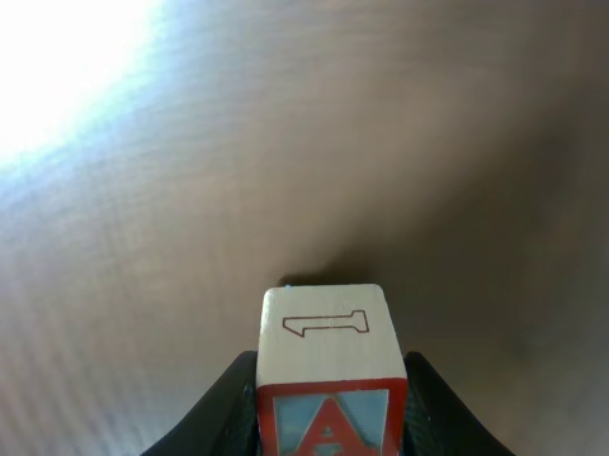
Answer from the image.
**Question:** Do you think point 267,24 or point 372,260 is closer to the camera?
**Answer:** Point 267,24 is closer.

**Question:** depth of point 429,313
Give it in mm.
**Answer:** Roughly 119 mm.

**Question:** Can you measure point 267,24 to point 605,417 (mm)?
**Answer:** Close to 178 mm.

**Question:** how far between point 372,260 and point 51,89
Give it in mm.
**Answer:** 82 mm

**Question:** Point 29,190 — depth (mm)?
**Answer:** That's 95 mm.

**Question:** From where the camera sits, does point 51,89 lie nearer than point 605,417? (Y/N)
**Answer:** Y

